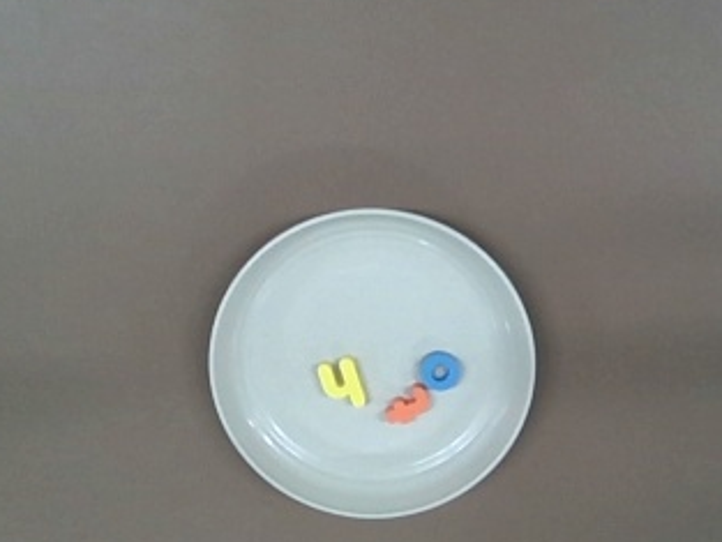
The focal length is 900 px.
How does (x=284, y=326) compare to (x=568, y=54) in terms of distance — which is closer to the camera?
(x=568, y=54)

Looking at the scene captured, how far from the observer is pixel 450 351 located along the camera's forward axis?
1.842ft

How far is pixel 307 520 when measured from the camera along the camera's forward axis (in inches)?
23.50

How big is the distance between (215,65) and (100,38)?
0.069 meters

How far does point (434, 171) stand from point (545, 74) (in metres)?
0.088

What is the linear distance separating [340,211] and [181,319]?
0.403 ft

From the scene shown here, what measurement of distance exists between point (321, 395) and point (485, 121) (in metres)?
0.200

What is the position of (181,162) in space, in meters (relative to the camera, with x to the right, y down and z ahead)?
(-0.108, -0.066, 0.549)

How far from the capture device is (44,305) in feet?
1.883

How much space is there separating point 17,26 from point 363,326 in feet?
0.894

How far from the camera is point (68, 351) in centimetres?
58.0

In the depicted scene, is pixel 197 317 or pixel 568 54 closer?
pixel 568 54

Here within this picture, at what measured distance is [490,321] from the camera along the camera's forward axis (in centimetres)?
55.3

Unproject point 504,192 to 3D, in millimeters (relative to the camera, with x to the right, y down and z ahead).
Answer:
(88, -48, 542)

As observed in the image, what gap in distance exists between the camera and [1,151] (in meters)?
0.554

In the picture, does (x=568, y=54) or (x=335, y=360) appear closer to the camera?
(x=568, y=54)

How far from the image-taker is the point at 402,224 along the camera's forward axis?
0.536 m

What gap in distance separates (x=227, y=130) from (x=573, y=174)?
8.31 inches

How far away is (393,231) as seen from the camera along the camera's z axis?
1.778ft

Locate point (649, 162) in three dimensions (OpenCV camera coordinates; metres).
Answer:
(0.176, -0.066, 0.533)

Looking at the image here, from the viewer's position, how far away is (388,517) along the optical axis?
56.9cm
